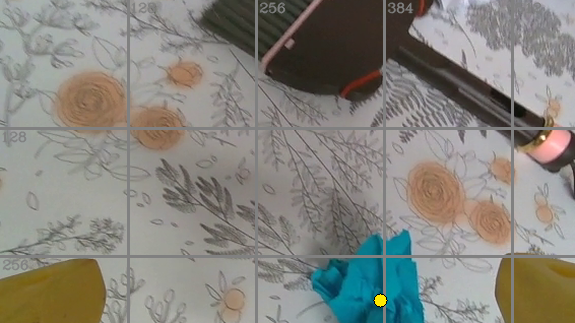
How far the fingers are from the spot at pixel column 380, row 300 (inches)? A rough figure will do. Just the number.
5
